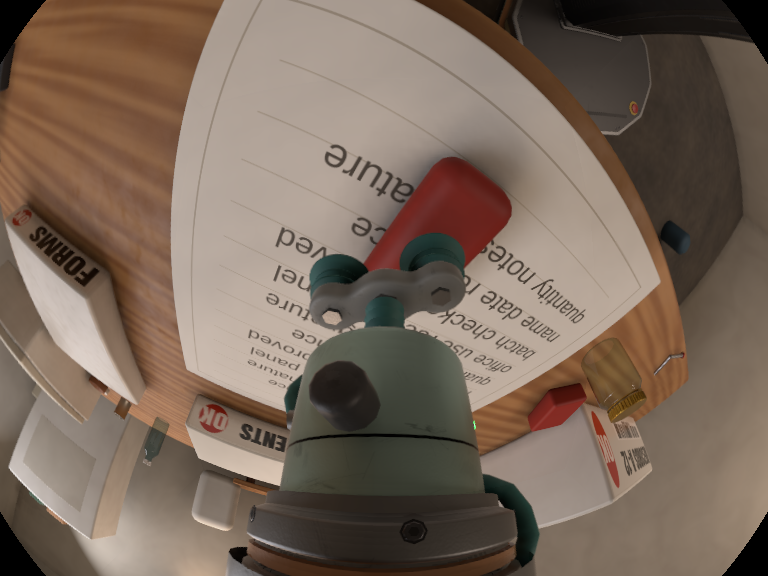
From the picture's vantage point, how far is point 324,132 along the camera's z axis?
149mm

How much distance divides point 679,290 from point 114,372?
3.10m

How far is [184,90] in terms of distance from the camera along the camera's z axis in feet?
0.48

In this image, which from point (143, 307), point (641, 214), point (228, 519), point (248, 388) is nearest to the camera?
point (641, 214)

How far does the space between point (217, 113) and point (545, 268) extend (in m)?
0.29

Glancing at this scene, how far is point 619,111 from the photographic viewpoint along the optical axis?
46.5 centimetres

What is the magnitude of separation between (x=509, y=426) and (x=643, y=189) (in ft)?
4.34

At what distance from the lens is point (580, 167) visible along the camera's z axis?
14.6 centimetres

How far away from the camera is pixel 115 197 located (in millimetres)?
201

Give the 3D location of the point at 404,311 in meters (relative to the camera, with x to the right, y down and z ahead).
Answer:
(0.009, 0.010, 0.116)

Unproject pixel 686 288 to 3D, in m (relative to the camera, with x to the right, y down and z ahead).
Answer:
(2.528, 0.004, 1.194)

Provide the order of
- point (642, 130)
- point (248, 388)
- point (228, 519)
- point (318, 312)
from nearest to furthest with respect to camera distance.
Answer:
1. point (318, 312)
2. point (248, 388)
3. point (642, 130)
4. point (228, 519)

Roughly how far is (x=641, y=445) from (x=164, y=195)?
1480 millimetres

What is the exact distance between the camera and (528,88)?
0.12m

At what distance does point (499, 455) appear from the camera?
2.037 feet

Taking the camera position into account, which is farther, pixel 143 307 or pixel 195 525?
pixel 195 525

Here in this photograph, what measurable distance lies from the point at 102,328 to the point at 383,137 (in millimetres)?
524

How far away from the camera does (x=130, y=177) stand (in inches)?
7.49

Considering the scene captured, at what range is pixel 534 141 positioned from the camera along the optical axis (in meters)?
0.14

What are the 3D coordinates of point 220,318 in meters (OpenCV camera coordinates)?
(-0.200, 0.037, 0.284)

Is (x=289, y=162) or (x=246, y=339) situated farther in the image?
(x=246, y=339)

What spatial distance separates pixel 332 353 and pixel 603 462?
68.3 centimetres

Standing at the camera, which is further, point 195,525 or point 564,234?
point 195,525
